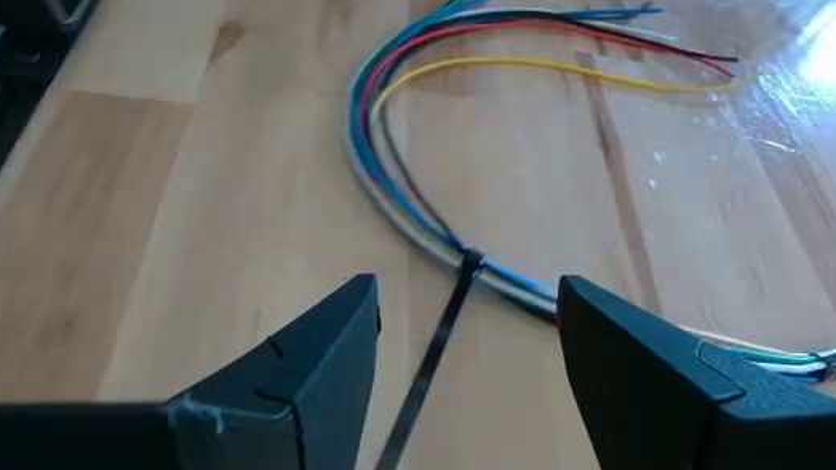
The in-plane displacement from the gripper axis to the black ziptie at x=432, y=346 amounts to 8 mm left and 44 mm down.
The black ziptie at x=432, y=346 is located 64 mm from the end effector's fingertips.
